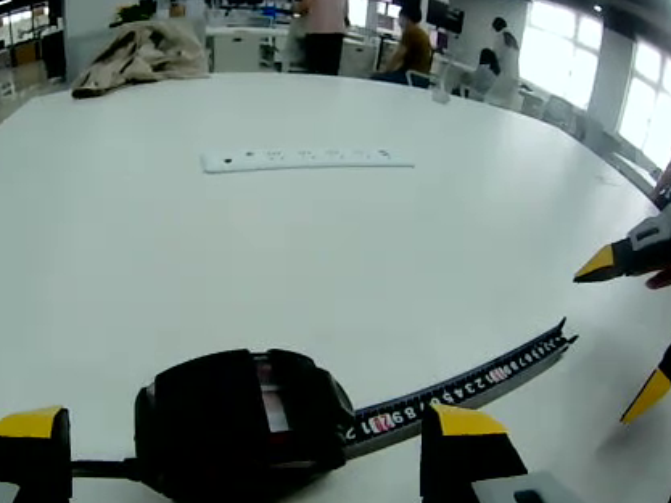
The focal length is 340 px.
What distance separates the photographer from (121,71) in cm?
66.6

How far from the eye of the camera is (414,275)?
0.295 m

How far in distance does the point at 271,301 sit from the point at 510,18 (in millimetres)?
6790

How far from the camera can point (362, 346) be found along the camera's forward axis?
0.226m

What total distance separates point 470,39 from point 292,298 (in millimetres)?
6819

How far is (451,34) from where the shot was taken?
11.665ft

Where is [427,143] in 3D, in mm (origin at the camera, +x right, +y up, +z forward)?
(172, 190, 584)

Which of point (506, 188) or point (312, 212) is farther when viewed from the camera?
point (506, 188)

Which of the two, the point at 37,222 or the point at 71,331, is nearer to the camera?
the point at 71,331

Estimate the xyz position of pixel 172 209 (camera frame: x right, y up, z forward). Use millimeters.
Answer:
(-154, 40, 299)

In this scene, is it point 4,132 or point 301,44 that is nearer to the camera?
point 4,132

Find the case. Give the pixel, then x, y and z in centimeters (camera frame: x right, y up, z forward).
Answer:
(245, 426), at (-2.5, -5.4, 9.2)

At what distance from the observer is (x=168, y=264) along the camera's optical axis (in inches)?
9.62

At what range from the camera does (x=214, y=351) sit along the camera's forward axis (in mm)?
198

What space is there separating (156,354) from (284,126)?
429mm

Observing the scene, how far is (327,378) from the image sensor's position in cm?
12.2

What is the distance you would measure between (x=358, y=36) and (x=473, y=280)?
3474 millimetres

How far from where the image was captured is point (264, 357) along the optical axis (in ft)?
0.370
